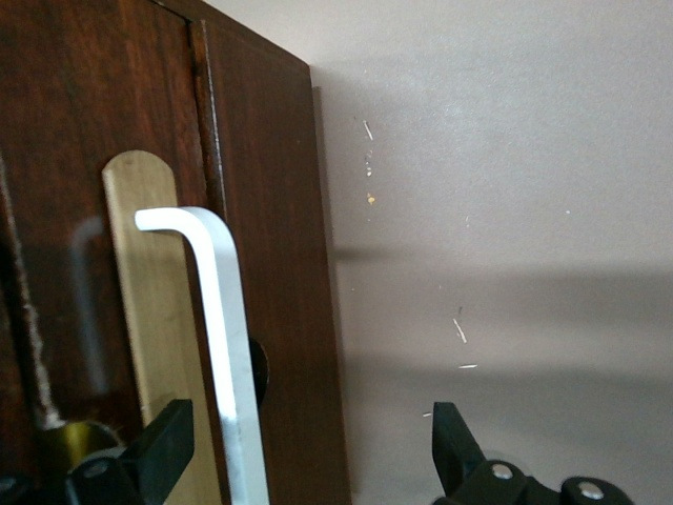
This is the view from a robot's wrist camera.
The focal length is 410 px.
Q: How far away from the fingertips is the white U-shaped handle?
1. 8 centimetres
2. 2 centimetres
3. 4 centimetres
A: 1.
